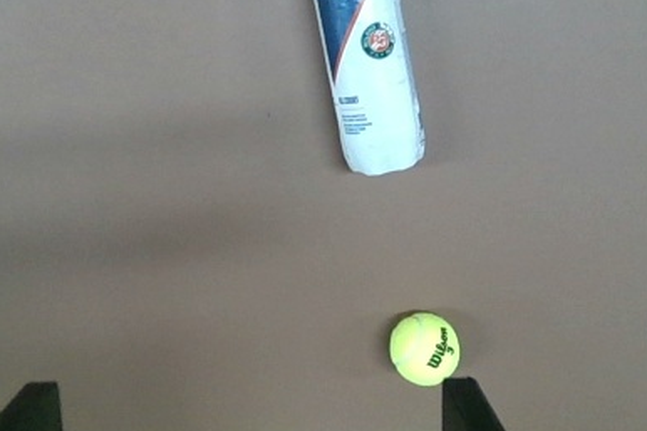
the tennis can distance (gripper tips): 416 mm
